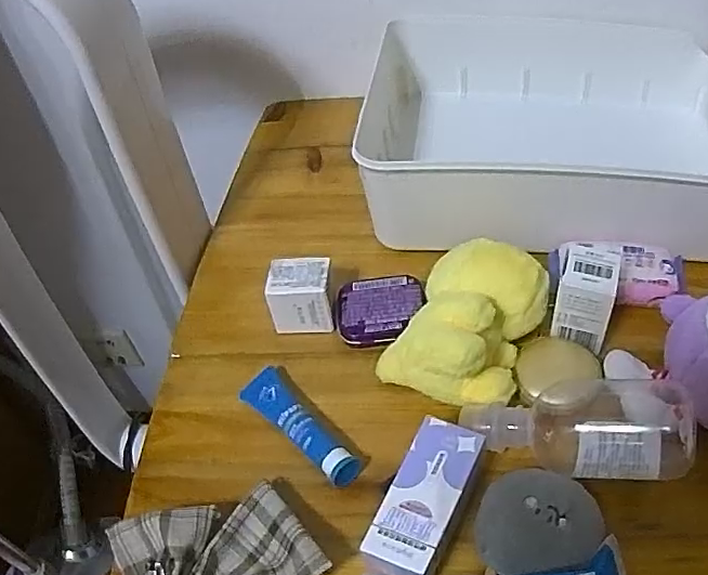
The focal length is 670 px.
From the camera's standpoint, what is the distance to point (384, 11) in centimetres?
55.0

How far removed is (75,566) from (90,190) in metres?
0.466

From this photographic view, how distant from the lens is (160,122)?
0.428 m

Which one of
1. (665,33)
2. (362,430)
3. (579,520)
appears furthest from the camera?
(665,33)

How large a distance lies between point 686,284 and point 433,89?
292 mm

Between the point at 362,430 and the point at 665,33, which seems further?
the point at 665,33

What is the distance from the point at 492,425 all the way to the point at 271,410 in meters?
0.125

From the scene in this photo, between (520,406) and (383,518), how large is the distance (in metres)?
0.096

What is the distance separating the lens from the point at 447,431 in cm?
32.1

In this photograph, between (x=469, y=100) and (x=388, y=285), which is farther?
(x=469, y=100)

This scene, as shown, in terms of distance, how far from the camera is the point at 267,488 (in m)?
0.330

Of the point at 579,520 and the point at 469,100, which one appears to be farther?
the point at 469,100

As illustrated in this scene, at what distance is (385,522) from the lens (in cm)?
29.2

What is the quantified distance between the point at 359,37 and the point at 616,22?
22.2 cm

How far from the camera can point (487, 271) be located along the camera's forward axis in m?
0.367

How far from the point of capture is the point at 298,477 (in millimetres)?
351

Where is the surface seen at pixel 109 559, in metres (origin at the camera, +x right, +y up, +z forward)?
(-0.331, -0.338, 0.783)

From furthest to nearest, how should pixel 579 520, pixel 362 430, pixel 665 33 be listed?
1. pixel 665 33
2. pixel 362 430
3. pixel 579 520

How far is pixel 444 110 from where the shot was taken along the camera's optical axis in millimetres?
574

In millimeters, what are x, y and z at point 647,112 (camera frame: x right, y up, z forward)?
(257, 169, 551)

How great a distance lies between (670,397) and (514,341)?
96 millimetres

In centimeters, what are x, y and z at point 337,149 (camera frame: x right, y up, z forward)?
(-1.6, 11.6, 55.5)

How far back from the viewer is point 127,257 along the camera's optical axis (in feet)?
2.632
